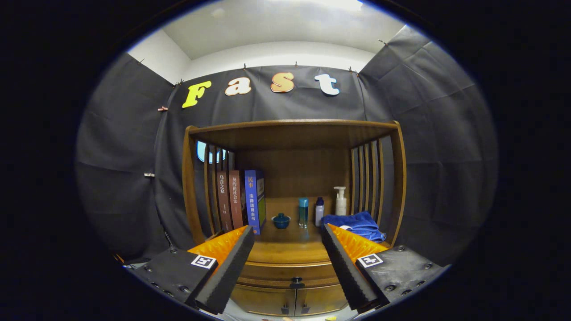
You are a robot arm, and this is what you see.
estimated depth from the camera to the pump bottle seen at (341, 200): 535 millimetres
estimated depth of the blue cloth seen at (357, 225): 366 millimetres
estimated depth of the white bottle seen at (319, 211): 530 millimetres
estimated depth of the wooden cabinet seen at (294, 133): 387 millimetres
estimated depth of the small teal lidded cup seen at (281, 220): 511 millimetres
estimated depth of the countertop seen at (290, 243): 404 millimetres
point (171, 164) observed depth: 910 millimetres
